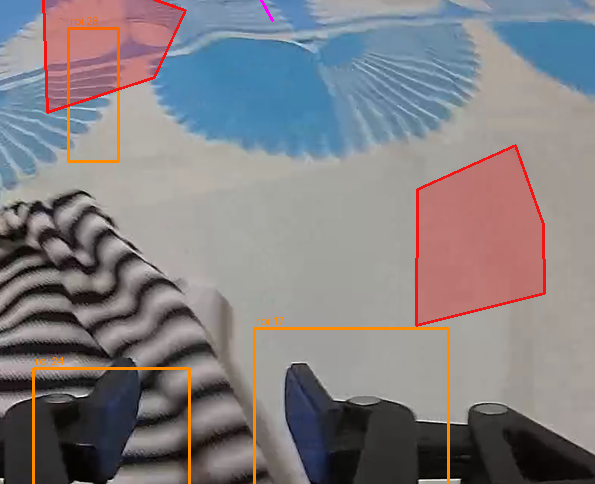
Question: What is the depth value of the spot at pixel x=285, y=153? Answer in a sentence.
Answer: I'd estimate 35.7 cm.

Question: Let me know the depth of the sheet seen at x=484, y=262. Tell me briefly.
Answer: Maybe 30.3 cm.

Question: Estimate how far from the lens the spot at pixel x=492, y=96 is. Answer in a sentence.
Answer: I'd say 39.5 cm.

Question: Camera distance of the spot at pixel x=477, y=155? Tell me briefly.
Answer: Approximately 35.5 cm.

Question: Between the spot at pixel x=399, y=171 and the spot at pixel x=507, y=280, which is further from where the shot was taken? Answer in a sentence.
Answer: The spot at pixel x=399, y=171 is further away.

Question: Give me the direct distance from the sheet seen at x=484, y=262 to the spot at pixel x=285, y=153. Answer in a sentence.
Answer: They're about 13.9 cm apart.

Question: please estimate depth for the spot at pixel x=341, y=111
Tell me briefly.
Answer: Estimated at 38.2 cm.

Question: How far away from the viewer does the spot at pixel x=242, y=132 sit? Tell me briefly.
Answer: Close to 37.0 cm.

